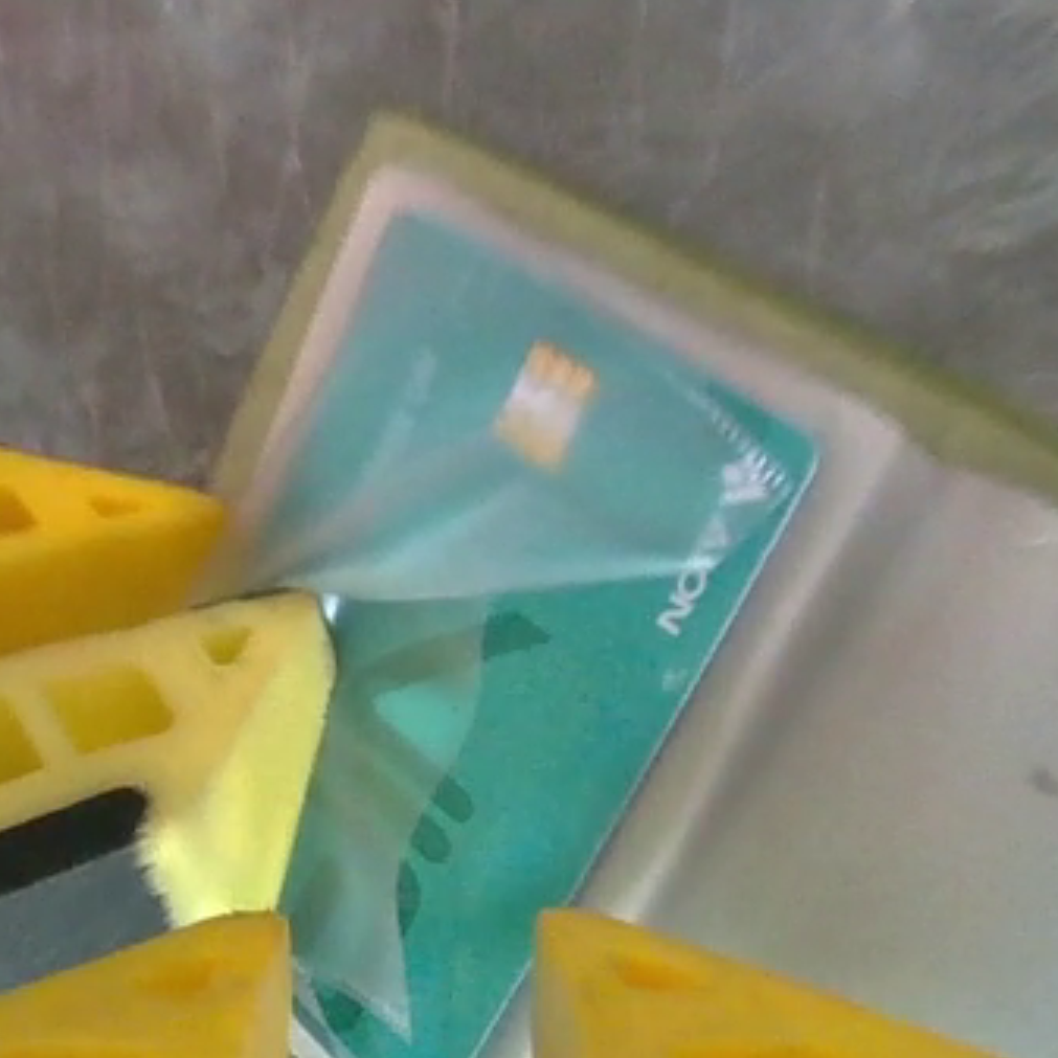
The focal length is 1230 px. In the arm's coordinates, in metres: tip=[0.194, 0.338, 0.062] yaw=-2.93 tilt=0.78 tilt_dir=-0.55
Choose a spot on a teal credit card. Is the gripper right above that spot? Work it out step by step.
Teal credit card: pixel (541, 510)
Where the gripper would land: (598, 888)
Offset right in the image: about -0.006 m
Offset up in the image: about 0.036 m
Image right, in the arm's axes = (cos(yaw), sin(yaw)) = (cos(-2.93), sin(-2.93)) = (-0.978, -0.210)
Image up, in the arm's axes = (-sin(yaw), cos(yaw)) = (0.210, -0.978)
Move = offset right * image right + offset up * image up = -0.006 * (-0.978, -0.210) + 0.036 * (0.210, -0.978) = (0.013, -0.034) m
New position = tip + move = (0.194, 0.338) + (0.013, -0.034) = (0.207, 0.304) m
Length of the move = sqrt(0.013^2 + (-0.034)^2) = 0.036 m
Lined up (within 0.02 m)? 0.036 >= 0.02, so no
